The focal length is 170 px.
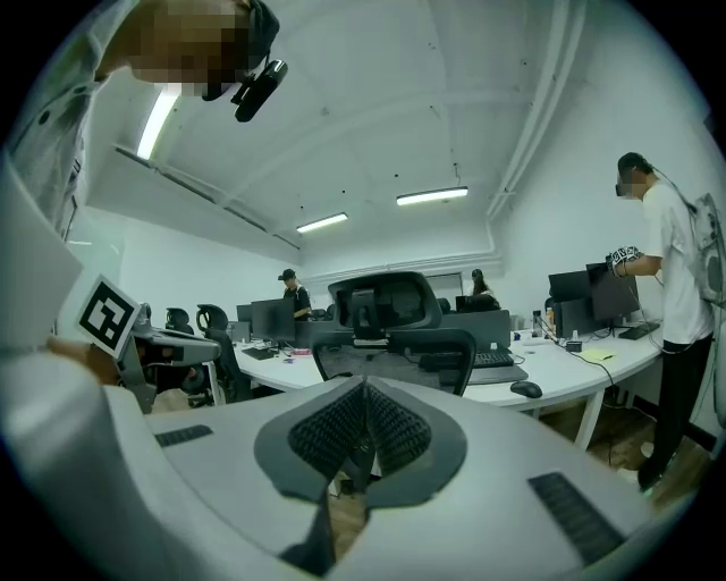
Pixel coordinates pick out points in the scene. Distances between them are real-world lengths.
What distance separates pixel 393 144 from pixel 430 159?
733 mm

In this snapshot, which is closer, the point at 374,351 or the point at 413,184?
the point at 374,351

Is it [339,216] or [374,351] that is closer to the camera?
[374,351]

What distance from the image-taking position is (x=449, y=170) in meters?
2.621

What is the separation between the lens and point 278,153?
2.140m

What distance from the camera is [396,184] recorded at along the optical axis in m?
3.072

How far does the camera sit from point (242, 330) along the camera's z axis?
174.7cm

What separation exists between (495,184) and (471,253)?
160.4 cm

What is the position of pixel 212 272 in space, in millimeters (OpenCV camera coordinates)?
(-2959, -333, 2702)

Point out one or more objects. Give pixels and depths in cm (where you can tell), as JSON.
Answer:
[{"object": "person", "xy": [680, 285]}, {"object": "chair", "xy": [365, 313], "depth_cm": 40.1}]

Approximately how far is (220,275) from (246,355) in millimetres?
2711

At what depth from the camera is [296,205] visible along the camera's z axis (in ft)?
11.629

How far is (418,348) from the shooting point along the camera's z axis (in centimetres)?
40.7

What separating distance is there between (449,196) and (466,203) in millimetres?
1435

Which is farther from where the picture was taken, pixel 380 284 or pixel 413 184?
pixel 413 184

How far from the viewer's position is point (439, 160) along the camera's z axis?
242.7 cm

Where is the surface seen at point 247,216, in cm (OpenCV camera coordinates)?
(-279.7, -177.8, 347.8)

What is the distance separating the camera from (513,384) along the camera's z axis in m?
0.443
